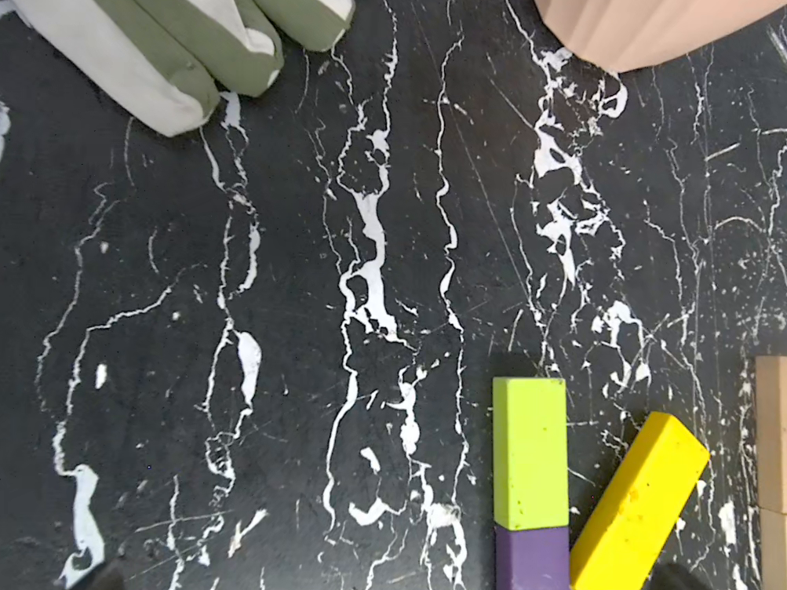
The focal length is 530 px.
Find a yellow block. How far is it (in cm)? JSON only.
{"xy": [639, 508], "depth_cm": 24.5}
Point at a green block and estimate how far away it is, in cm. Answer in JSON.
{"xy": [530, 399], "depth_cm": 23.4}
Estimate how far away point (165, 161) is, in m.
0.215
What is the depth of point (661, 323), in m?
0.278
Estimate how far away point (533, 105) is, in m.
0.268
